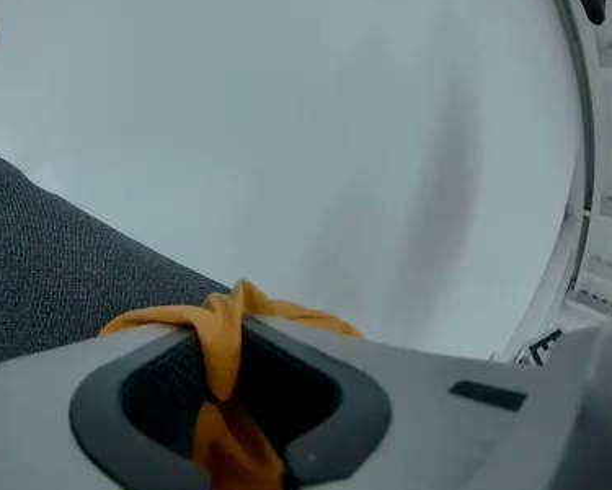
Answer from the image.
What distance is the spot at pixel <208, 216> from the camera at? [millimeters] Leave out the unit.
247
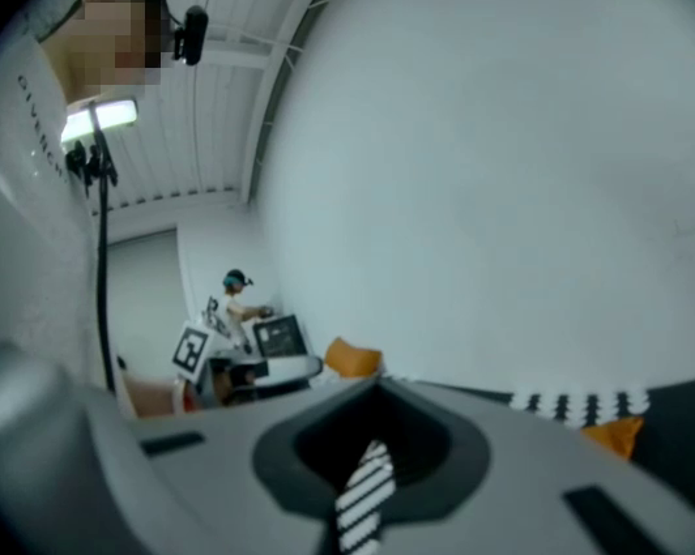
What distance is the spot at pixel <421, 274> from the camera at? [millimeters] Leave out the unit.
554
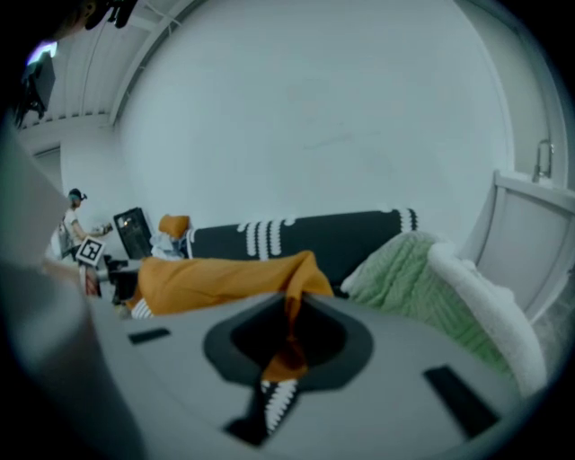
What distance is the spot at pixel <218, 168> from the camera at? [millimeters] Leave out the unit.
650
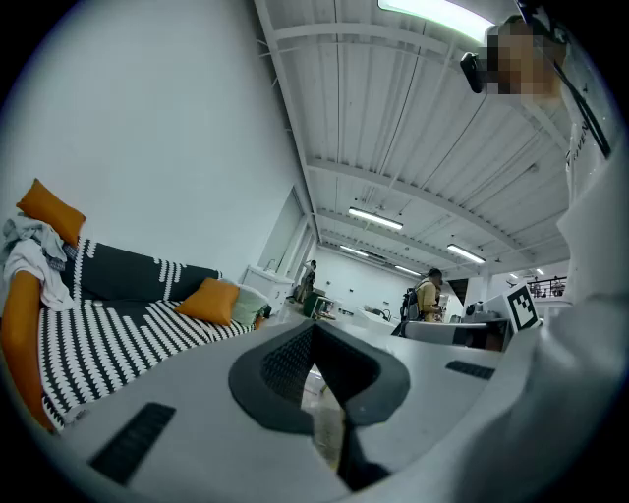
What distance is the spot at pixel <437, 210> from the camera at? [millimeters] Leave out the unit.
2225
